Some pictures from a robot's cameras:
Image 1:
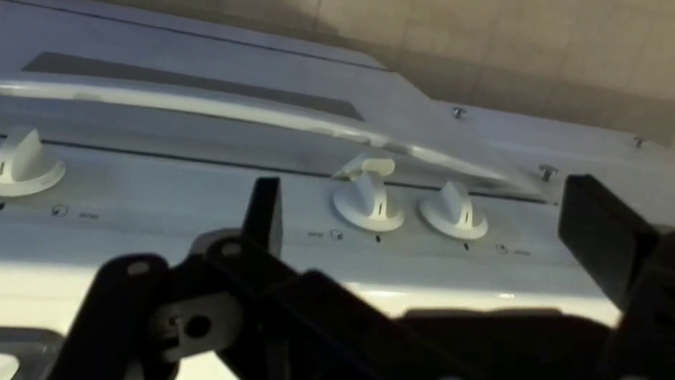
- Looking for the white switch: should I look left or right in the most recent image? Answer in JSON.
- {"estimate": "right"}
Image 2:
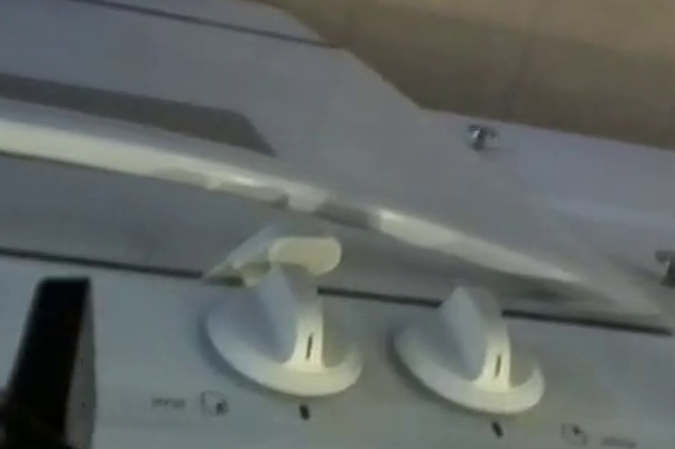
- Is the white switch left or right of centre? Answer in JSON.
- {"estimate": "right"}
